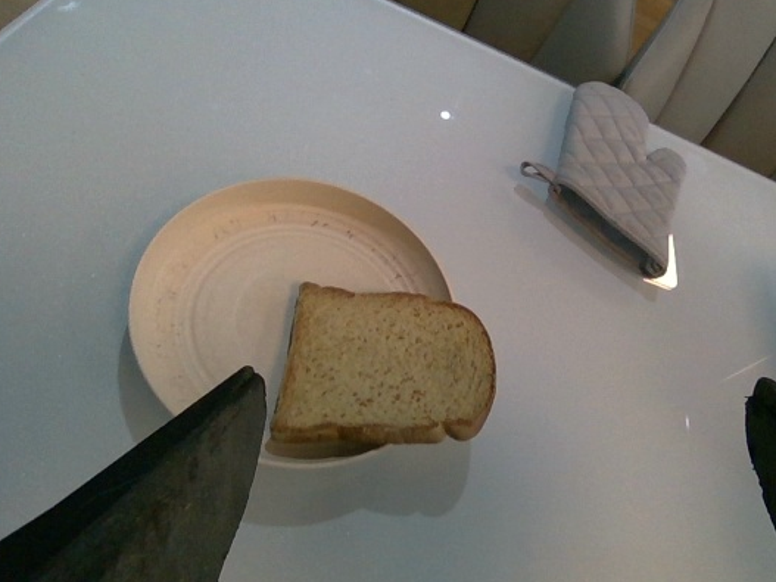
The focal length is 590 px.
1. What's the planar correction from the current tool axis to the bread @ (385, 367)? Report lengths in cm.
Shift 5 centimeters left and 17 centimeters down.
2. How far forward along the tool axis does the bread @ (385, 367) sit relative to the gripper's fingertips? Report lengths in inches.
9 inches or so.
